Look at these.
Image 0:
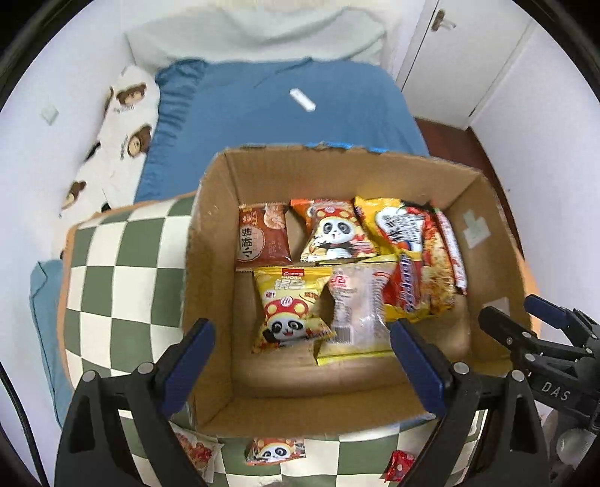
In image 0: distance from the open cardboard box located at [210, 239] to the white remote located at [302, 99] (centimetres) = 91.7
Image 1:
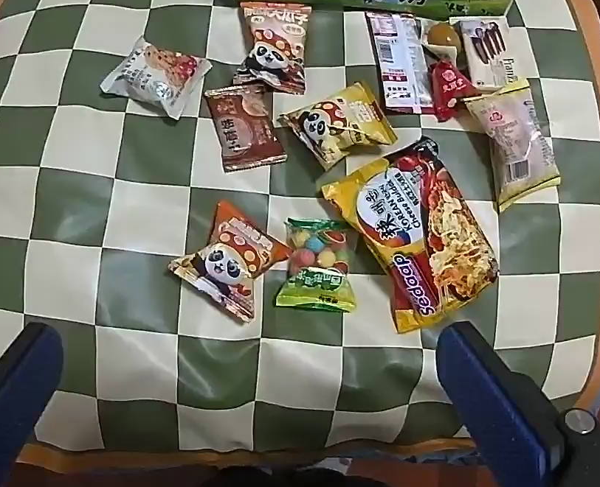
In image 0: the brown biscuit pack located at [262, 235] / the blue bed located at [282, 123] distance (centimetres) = 71.6
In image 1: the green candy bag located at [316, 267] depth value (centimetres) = 41.8
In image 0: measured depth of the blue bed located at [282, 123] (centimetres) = 79.5
